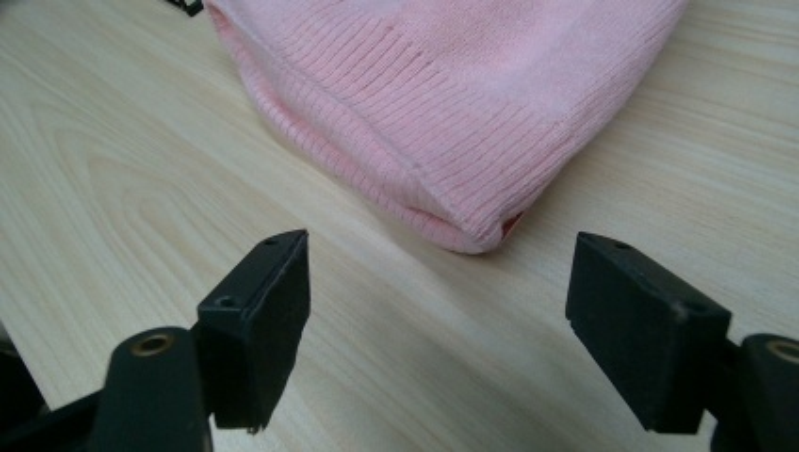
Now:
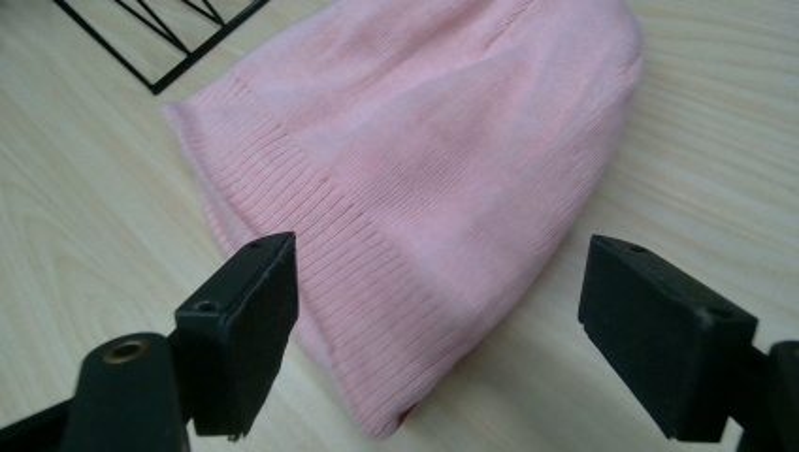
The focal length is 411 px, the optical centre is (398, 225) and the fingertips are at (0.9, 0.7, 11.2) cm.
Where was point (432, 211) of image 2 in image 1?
[506, 56]
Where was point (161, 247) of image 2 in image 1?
[203, 138]
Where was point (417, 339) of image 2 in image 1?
[515, 145]
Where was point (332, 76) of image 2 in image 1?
out of view
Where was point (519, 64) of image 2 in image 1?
out of view
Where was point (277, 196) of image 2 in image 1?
[338, 51]
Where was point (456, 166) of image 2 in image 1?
[529, 10]
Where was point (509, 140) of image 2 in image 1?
out of view
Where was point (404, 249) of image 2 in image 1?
[479, 89]
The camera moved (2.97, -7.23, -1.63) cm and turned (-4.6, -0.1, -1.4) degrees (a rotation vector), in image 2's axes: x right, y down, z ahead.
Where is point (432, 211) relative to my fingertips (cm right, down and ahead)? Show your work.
Same point in image 1: (506, 56)
Lens distortion: small
With the camera's turn undone = (506, 56) rotated by (4.6, 0.1, 1.4) degrees = (515, 19)
Parallax in y = 19 - 211 = -192 px
Pixels from centre = 19 - 225 = -206 px
Depth = (focal length * move down - pixels from centre * move ahead) / parallax = (411 * (-7.23) - (-206) * (-1.63)) / (-192) = (-2971.53 - 335.78) / (-192) = -3307.31 / (-192) = 17.2 cm
Right of the camera = (x - centre x) * depth / focal length = (432 - 398) * 17.2 / 411 = 1.4 cm
Down from the camera = (y - centre y) * depth / focal length = (211 - 225) * 17.2 / 411 = -0.6 cm
From the fingertips = (right, down, depth) - fingertips = (1.4, -0.6, 17.2) - (0.9, 0.7, 11.2) = (0.5, -1.3, 6.0) cm
Between the fingers? no
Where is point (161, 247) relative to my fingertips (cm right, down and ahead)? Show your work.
Same point in image 1: (203, 138)
Lens distortion: small
With the camera's turn undone = (203, 138) rotated by (4.6, 0.1, 1.4) degrees = (202, 98)
Parallax in y = 98 - 247 = -149 px
Pixels from centre = 98 - 225 = -127 px
Depth = (focal length * move down - pixels from centre * move ahead) / parallax = (411 * (-7.23) - (-127) * (-1.63)) / (-149) = (-2971.53 - 207.01) / (-149) = -3178.54 / (-149) = 21.3 cm
Right of the camera = (x - centre x) * depth / focal length = (161 - 398) * 21.3 / 411 = -12.3 cm
Down from the camera = (y - centre y) * depth / focal length = (247 - 225) * 21.3 / 411 = 1.1 cm
From the fingertips = (right, down, depth) - fingertips = (-12.3, 1.1, 21.3) - (0.9, 0.7, 11.2) = (-13.2, 0.4, 10.1) cm
Between the fingers? no
